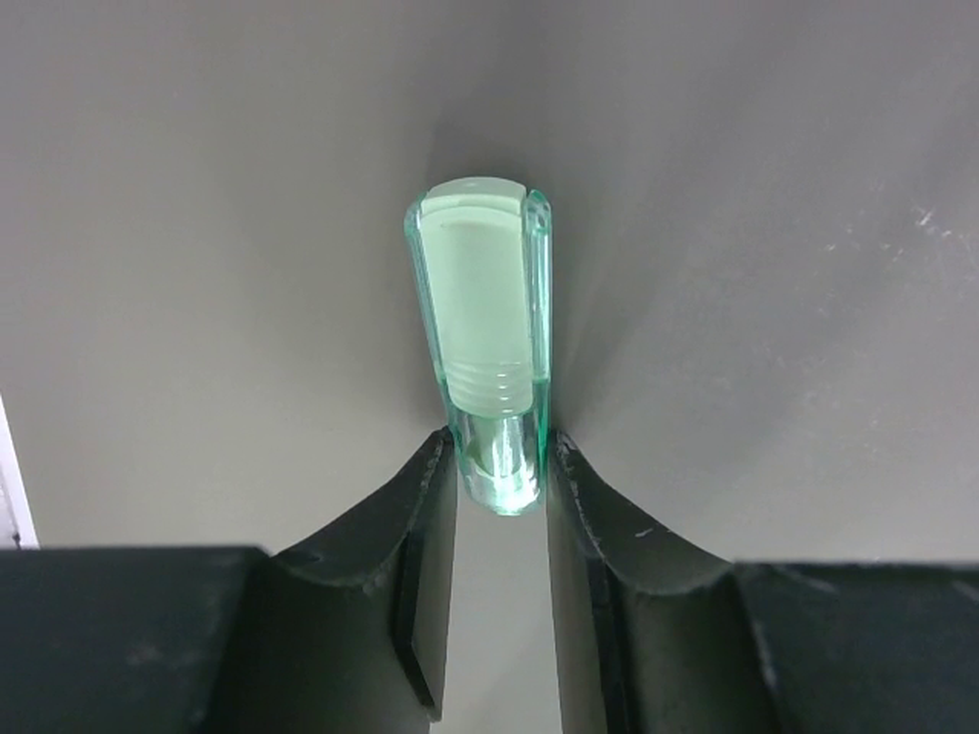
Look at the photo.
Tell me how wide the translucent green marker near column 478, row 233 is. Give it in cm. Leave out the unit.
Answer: 2.5
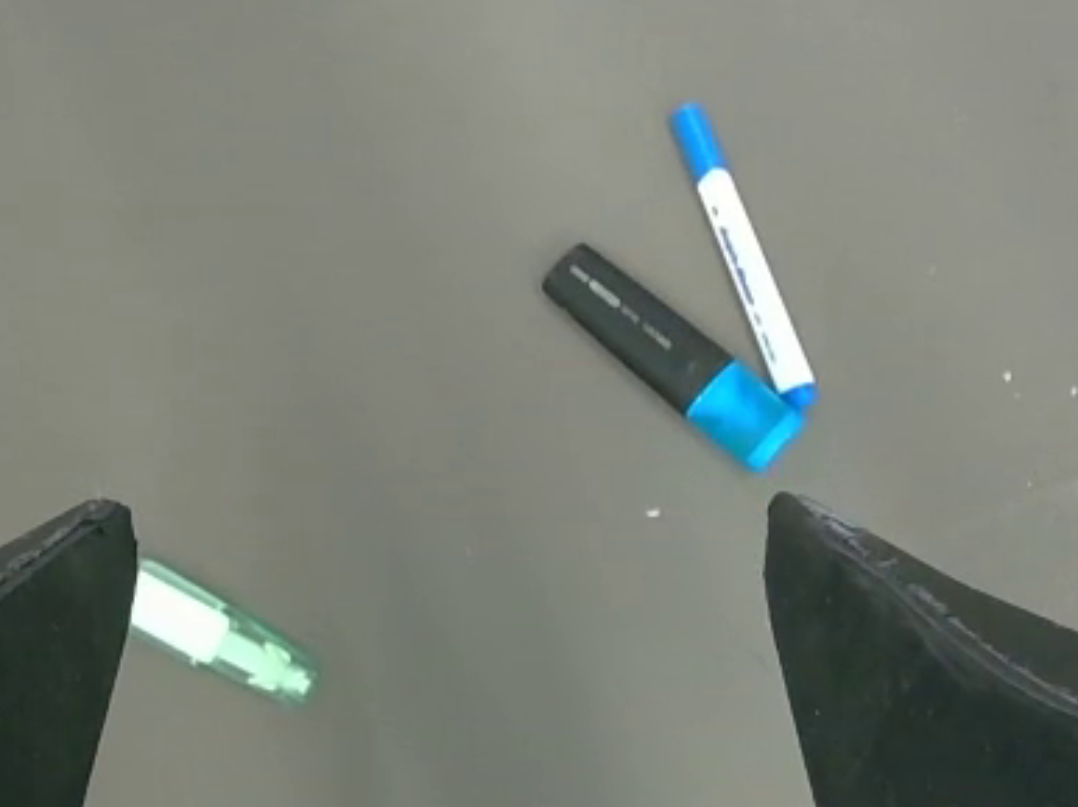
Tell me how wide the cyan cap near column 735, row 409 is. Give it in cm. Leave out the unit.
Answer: 3.3
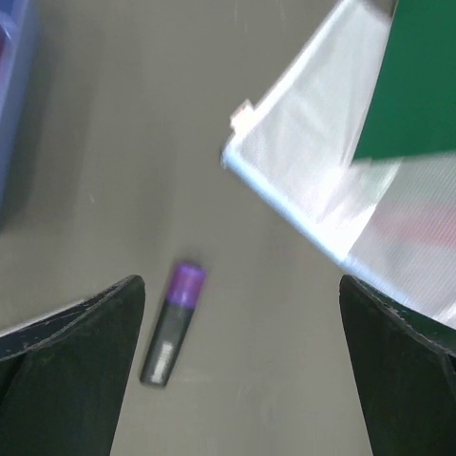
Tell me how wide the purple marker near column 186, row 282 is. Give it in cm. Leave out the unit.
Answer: 2.5
